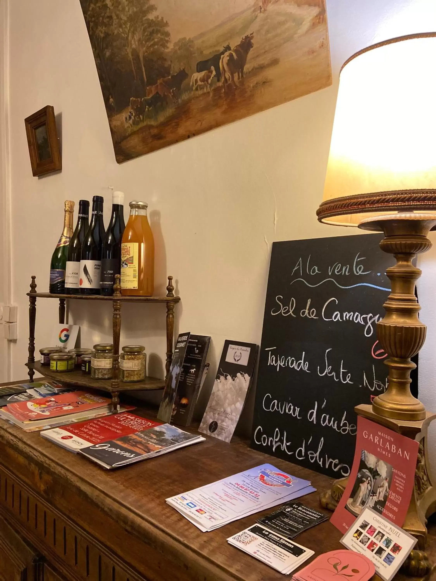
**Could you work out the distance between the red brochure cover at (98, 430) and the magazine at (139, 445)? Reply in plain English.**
The red brochure cover at (98, 430) and the magazine at (139, 445) sit about 0.129 m from each other.

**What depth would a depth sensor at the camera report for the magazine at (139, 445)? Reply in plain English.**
The magazine at (139, 445) sits 1.169 m from the camera.

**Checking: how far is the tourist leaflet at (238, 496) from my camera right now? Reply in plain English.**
The picture puts the tourist leaflet at (238, 496) at a depth of 0.996 m.

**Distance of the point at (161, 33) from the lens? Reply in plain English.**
By my estimate, the point at (161, 33) is 1.495 m from the camera.

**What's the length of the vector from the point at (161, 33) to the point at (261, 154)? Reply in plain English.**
The point at (261, 154) lies at a distance from the point at (161, 33) of about 0.445 m.

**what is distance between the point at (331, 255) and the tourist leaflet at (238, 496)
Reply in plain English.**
The direct distance between the point at (331, 255) and the tourist leaflet at (238, 496) works out to 0.461 m.

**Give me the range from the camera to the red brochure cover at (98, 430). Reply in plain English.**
The camera sees the red brochure cover at (98, 430) at a depth of 1.256 m.

